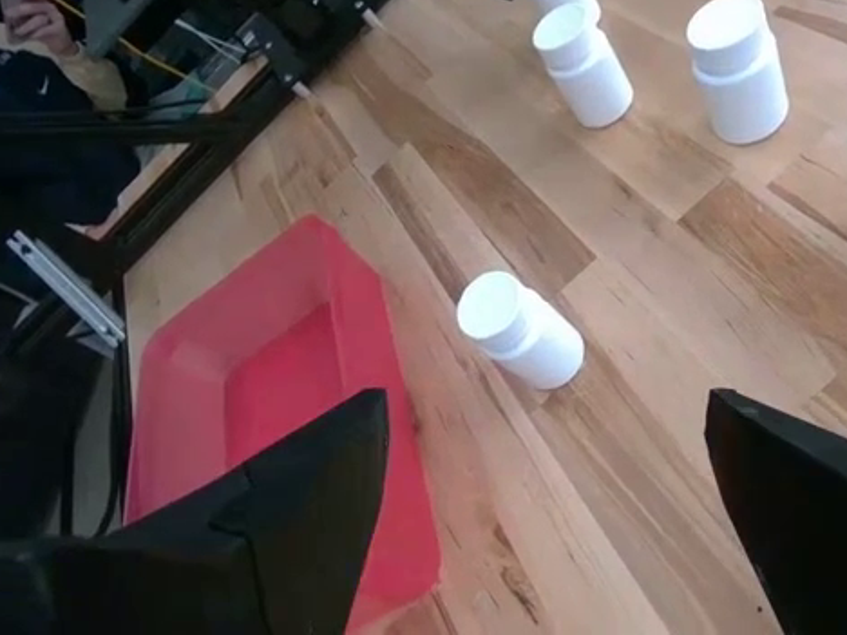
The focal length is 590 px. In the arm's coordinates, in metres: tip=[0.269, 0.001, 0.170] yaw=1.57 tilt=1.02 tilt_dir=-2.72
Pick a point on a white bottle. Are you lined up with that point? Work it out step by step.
White bottle: pixel (520, 330)
Going straight down, the gripper lands at: (772, 544)
Error right in the picture ≈ -0.078 m
Error up in the picture ≈ 0.094 m
Picture right, in the arm's axes = (cos(yaw), sin(yaw)) = (cos(1.57), sin(1.57)) = (0.001, 1.000)
Picture up, in the arm's axes = (-sin(yaw), cos(yaw)) = (-1.000, 0.001)
Move = error right × picture right + error up × picture up = -0.078 × (0.001, 1.000) + 0.094 × (-1.000, 0.001) = (-0.094, -0.078) m
New position = tip + move = (0.269, 0.001) + (-0.094, -0.078) = (0.175, -0.077) m
Length of the move = √((-0.094)² + (-0.078)²) = 0.122 m
Lined up (within 0.02 m)? 0.122 ≥ 0.02, so no
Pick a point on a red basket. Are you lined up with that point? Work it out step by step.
Red basket: pixel (275, 346)
Going straight down, the gripper lands at: (772, 544)
Error right in the picture ≈ -0.332 m
Error up in the picture ≈ 0.175 m
Picture right, in the arm's axes = (cos(yaw), sin(yaw)) = (cos(1.57), sin(1.57)) = (0.001, 1.000)
Picture up, in the arm's axes = (-sin(yaw), cos(yaw)) = (-1.000, 0.001)
Move = error right × picture right + error up × picture up = -0.332 × (0.001, 1.000) + 0.175 × (-1.000, 0.001) = (-0.175, -0.332) m
New position = tip + move = (0.269, 0.001) + (-0.175, -0.332) = (0.094, -0.331) m
Length of the move = √((-0.175)² + (-0.332)²) = 0.375 m
Lined up (within 0.02 m)? 0.375 ≥ 0.02, so no
